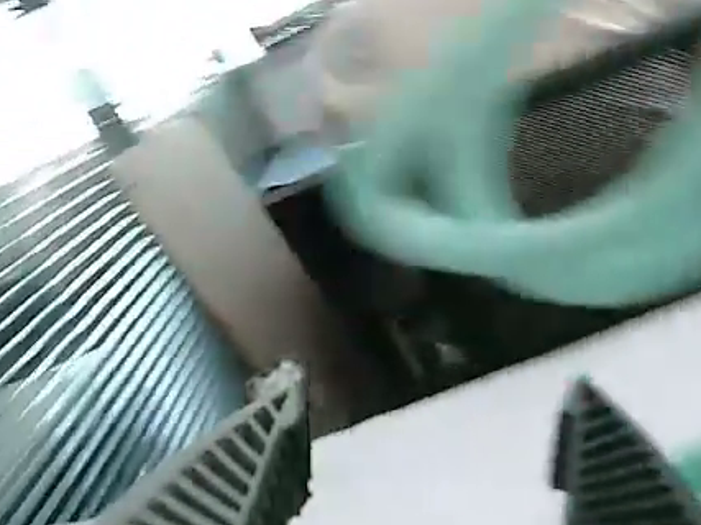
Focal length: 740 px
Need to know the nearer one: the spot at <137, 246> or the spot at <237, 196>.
spot at <137, 246>

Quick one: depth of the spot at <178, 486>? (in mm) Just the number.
99

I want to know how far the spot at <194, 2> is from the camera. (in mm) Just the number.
1923

